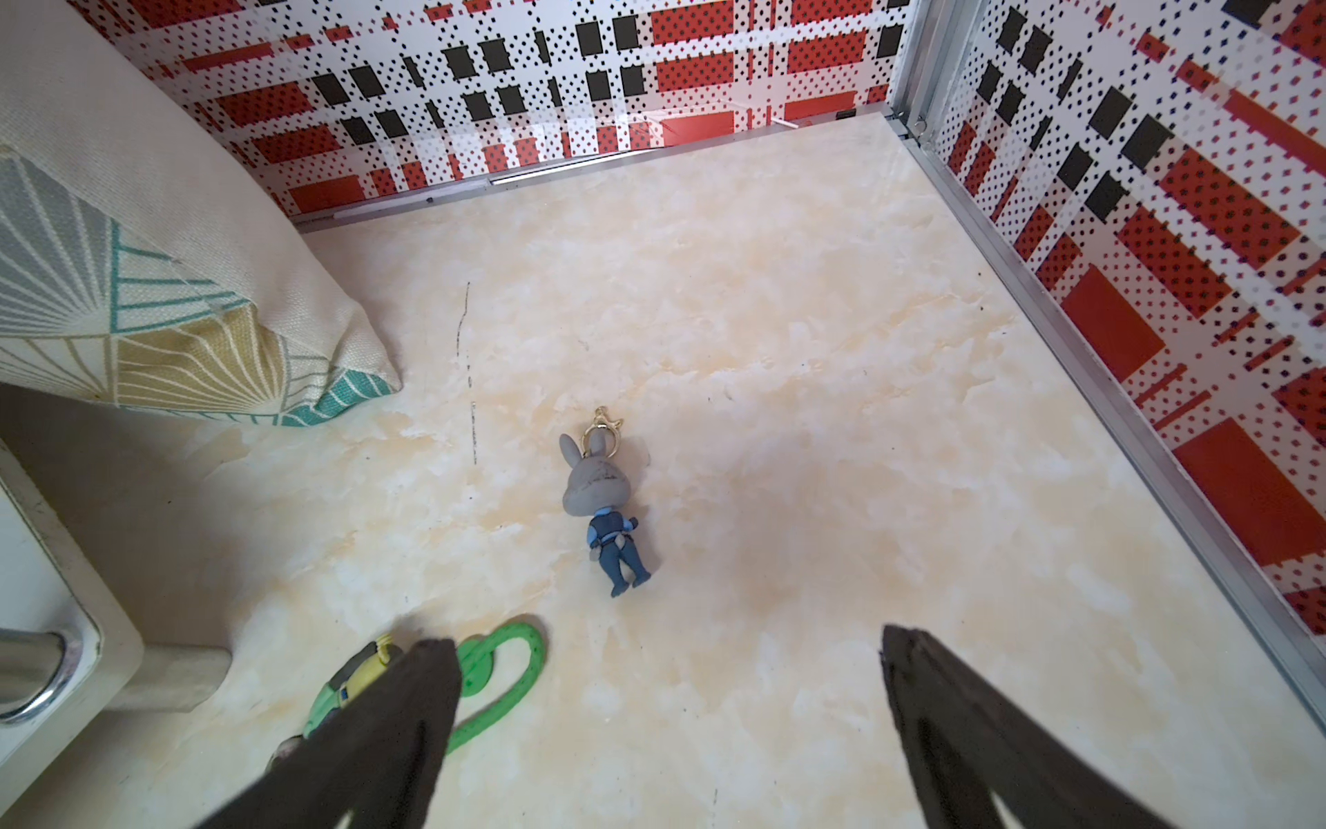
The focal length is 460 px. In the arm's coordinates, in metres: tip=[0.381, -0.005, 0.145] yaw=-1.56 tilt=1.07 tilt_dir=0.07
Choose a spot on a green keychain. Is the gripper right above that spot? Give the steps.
Green keychain: at (477, 666)
Going straight down, the gripper lands at: (700, 716)
Gap right in the picture ≈ -0.105 m
Gap up in the picture ≈ 0.017 m
Picture right, in the arm's axes = (cos(yaw), sin(yaw)) = (cos(-1.56), sin(-1.56)) = (0.011, -1.000)
Picture up, in the arm's axes = (-sin(yaw), cos(yaw)) = (1.000, 0.011)
Move = gap right * picture right + gap up * picture up = -0.105 * (0.011, -1.000) + 0.017 * (1.000, 0.011) = (0.016, 0.105) m
Target = tip + move = (0.381, -0.005) + (0.016, 0.105) = (0.397, 0.100) m
Length of the move = sqrt(0.016^2 + 0.105^2) = 0.106 m
Lined up (within 0.02 m)? 0.106 >= 0.02, so no
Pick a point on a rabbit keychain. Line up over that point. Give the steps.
Rabbit keychain: at (606, 501)
Going straight down, the gripper lands at: (700, 716)
Gap right in the picture ≈ -0.044 m
Gap up in the picture ≈ 0.085 m
Picture right, in the arm's axes = (cos(yaw), sin(yaw)) = (cos(-1.56), sin(-1.56)) = (0.011, -1.000)
Picture up, in the arm's axes = (-sin(yaw), cos(yaw)) = (1.000, 0.011)
Move = gap right * picture right + gap up * picture up = -0.044 * (0.011, -1.000) + 0.085 * (1.000, 0.011) = (0.085, 0.045) m
Target = tip + move = (0.381, -0.005) + (0.085, 0.045) = (0.466, 0.040) m
Length of the move = sqrt(0.085^2 + 0.045^2) = 0.096 m
Lined up before the move (within 0.02 m)? 0.096 >= 0.02, so no
